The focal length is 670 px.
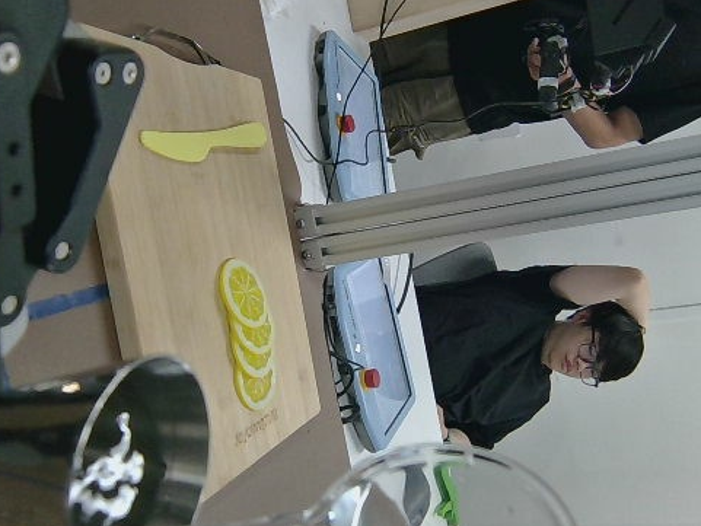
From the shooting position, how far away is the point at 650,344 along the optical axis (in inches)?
95.13

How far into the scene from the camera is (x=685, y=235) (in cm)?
231.8

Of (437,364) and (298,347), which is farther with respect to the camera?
(437,364)

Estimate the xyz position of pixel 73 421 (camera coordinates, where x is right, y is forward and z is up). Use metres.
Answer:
(-0.049, 0.122, -0.028)

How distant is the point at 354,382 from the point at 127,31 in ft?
2.023

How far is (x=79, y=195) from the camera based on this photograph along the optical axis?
0.167 metres

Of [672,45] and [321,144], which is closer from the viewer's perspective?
[321,144]

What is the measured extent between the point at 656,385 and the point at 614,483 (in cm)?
42.5

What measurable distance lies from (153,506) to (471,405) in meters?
1.650

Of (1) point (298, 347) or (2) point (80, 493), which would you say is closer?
(2) point (80, 493)

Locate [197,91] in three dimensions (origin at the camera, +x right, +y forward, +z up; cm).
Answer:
(-12.2, 54.5, 13.8)

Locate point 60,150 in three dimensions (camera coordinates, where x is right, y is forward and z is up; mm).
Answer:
(-70, 166, 27)

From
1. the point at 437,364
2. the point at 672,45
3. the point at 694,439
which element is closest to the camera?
the point at 672,45

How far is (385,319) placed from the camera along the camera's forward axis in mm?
1138

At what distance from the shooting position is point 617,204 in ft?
1.935

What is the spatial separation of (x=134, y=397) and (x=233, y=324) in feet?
1.251

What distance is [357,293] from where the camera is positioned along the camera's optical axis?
3.457 ft

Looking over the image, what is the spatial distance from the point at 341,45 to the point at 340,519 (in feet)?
3.564

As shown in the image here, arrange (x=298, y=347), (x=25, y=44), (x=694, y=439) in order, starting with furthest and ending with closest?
(x=694, y=439)
(x=298, y=347)
(x=25, y=44)

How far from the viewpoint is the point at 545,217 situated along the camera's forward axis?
613 mm

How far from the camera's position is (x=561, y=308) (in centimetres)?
180.6

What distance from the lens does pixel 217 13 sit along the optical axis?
2.065 feet

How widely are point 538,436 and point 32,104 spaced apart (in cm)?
269.2
